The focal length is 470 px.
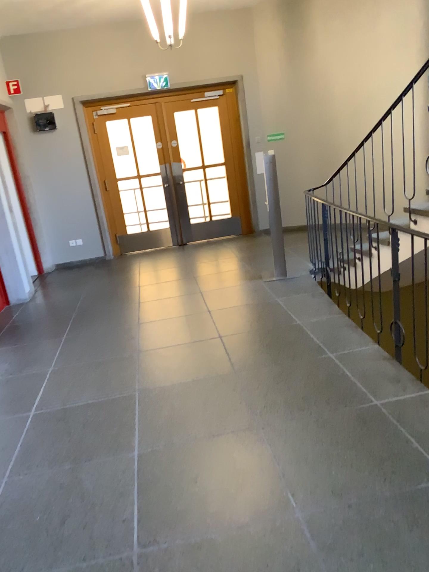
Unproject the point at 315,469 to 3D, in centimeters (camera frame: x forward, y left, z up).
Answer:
(224, -48, -89)

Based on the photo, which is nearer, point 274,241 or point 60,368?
point 60,368

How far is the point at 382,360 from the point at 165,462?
1621 mm

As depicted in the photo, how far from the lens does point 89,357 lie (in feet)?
12.7

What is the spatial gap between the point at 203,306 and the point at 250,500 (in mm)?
2734

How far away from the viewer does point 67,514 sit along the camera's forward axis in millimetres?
2170

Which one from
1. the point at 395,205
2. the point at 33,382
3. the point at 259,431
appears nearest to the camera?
the point at 259,431

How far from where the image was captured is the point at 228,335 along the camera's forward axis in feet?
12.9

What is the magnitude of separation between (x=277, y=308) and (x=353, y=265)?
928 mm

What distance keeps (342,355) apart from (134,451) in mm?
1588

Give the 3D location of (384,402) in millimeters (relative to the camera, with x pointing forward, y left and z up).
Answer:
(2701, -974, -698)

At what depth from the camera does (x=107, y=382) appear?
3402mm

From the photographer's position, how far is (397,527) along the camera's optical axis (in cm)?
185

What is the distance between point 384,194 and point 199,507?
3.11m

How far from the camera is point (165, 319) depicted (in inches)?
178

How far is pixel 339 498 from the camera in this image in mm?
2041

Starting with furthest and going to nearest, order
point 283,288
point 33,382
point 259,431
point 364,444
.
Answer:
point 283,288, point 33,382, point 259,431, point 364,444

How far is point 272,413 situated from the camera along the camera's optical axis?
108 inches

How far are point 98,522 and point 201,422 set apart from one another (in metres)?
0.83

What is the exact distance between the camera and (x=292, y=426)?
102 inches

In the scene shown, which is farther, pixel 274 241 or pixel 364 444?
pixel 274 241

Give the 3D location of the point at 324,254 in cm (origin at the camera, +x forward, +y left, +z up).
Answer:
(460, -107, 24)

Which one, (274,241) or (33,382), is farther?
(274,241)
